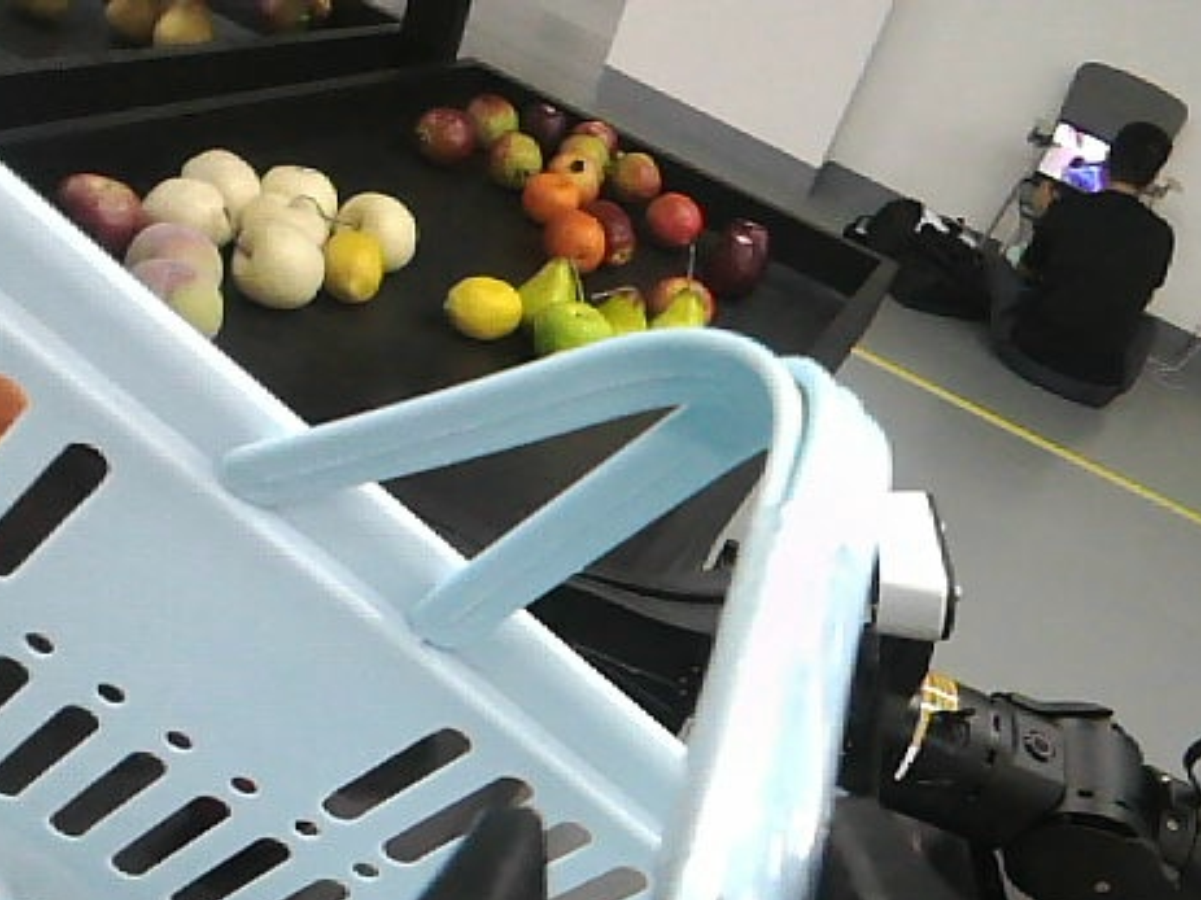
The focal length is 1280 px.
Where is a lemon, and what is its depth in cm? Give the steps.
Pixel: (483, 304)
Endpoints: (444, 307), (520, 307)
Size in the image = 520 - 444 = 76 px
Real size ≈ 7.5 cm
Depth = focal length · real size / size in the image = 1280 · 7.5 / 76 = 126.3 cm
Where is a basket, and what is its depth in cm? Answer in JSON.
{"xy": [206, 701], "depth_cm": 25.3}
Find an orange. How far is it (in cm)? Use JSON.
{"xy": [574, 234], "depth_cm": 153.0}
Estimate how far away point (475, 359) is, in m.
1.280
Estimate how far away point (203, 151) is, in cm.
139.7
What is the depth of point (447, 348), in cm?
128.2
